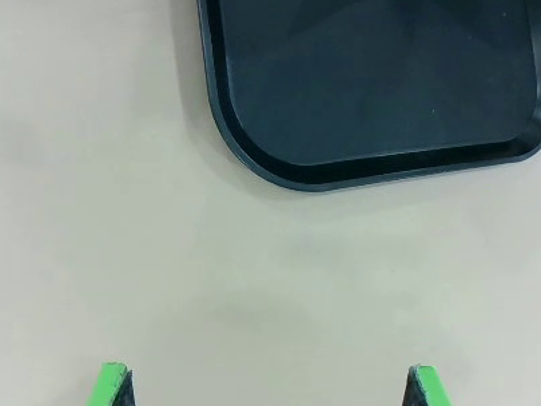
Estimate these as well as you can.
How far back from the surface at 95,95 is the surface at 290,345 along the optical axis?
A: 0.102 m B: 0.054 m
B
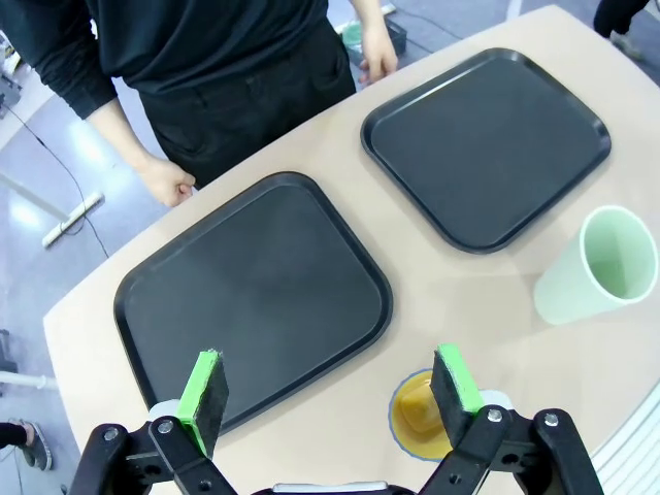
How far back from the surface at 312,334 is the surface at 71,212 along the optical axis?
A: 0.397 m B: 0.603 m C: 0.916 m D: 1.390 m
D
